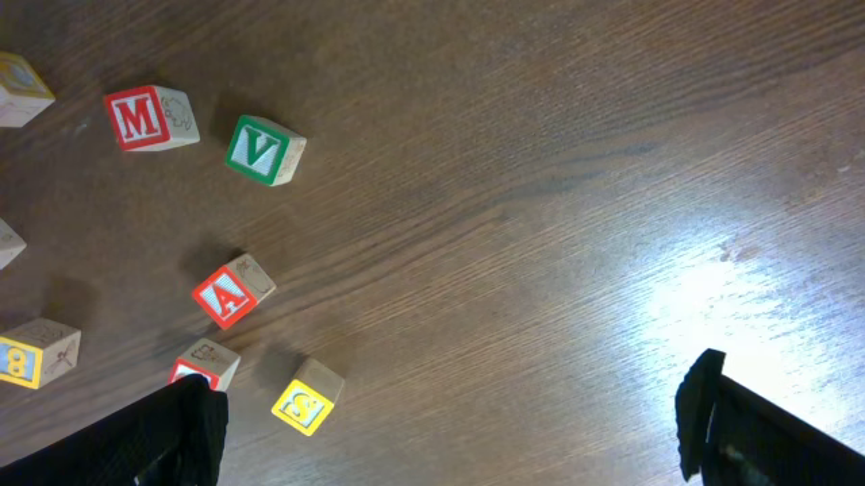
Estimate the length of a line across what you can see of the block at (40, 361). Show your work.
True span ≈ 4.6 cm
Edges: (40, 317), (40, 386)
Apparent span = 386 − 317 = 69 px
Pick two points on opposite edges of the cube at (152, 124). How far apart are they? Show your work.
True span ≈ 3.4 cm
Edges: (144, 87), (159, 150)
Apparent span = √((159 − 144)² + (150 − 87)²) = 65 px
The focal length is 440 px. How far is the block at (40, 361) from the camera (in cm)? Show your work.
Depth = focal length × true span / apparent span = 440 × 4.6 / 69 = 29.3 cm
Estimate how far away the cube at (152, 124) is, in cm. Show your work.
Depth = focal length × true span / apparent span = 440 × 3.4 / 65 = 23.0 cm
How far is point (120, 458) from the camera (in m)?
0.06
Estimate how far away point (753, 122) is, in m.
0.26
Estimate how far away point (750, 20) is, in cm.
24.4
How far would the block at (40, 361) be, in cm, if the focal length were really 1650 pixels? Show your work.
Depth = focal length × true span / apparent span = 1650 × 4.6 / 69 = 110.0 cm
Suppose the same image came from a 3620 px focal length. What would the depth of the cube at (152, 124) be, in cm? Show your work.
Depth = focal length × true span / apparent span = 3620 × 3.4 / 65 = 189.4 cm
